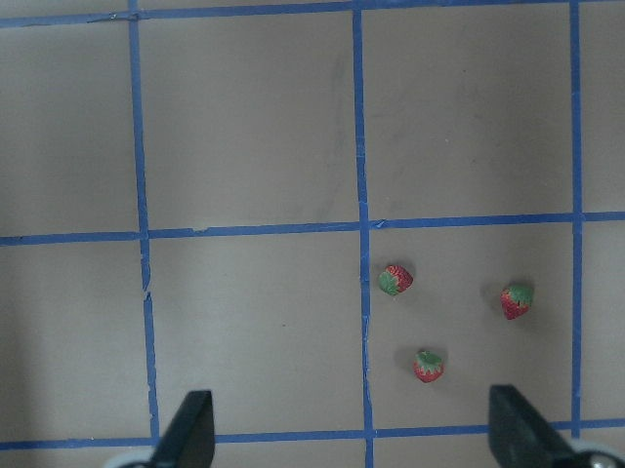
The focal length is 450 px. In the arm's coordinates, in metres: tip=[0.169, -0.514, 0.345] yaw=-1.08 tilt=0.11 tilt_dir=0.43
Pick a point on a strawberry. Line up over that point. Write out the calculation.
Strawberry: at (395, 280)
Going straight down, the gripper lands at: (326, 287)
Gap right in the picture ≈ 0.074 m
Gap up in the picture ≈ 0.009 m
Picture right, in the arm's axes = (cos(yaw), sin(yaw)) = (cos(-1.08), sin(-1.08)) = (0.471, -0.882)
Picture up, in the arm's axes = (-sin(yaw), cos(yaw)) = (0.882, 0.471)
Move = gap right × picture right + gap up × picture up = 0.074 × (0.471, -0.882) + 0.009 × (0.882, 0.471) = (0.043, -0.061) m
Target = tip + move = (0.169, -0.514) + (0.043, -0.061) = (0.212, -0.575) m
Distance to move = √(0.043² + (-0.061)²) = 0.075 m
Lined up already (within 0.02 m)? 0.075 ≥ 0.02, so no
